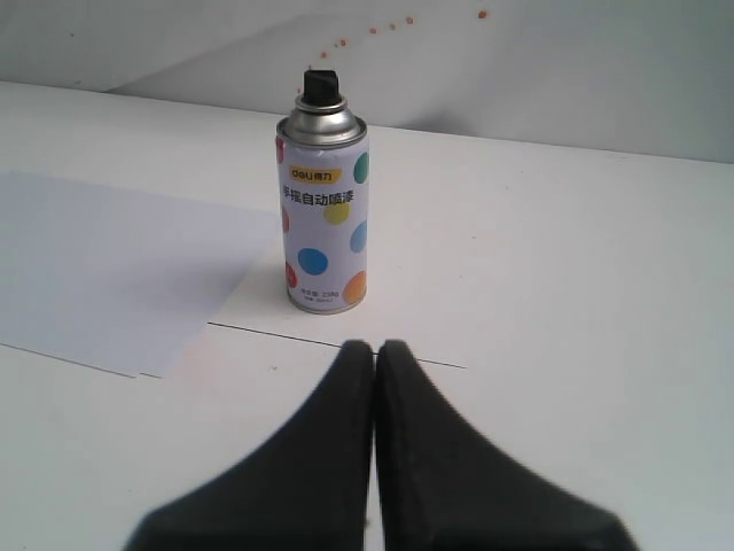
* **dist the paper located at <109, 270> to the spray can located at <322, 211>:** 199 millimetres
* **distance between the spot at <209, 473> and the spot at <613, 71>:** 559 millimetres
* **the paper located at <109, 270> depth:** 450 millimetres
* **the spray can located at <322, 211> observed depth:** 364 millimetres
